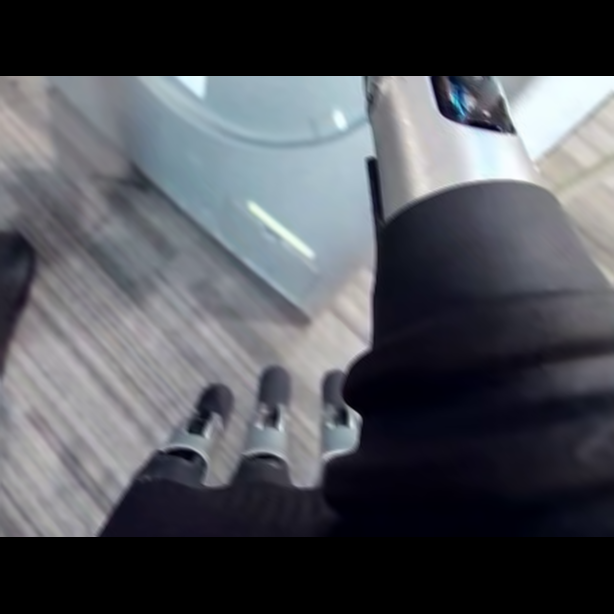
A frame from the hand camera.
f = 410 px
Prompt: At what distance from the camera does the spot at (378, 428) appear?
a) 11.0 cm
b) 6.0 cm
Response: b

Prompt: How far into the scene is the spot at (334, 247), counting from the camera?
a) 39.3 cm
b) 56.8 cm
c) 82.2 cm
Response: a

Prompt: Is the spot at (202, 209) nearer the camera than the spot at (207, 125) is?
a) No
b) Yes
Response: a

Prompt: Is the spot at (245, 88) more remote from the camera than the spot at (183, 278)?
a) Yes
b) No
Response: b

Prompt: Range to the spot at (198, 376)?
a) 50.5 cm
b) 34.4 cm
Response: a

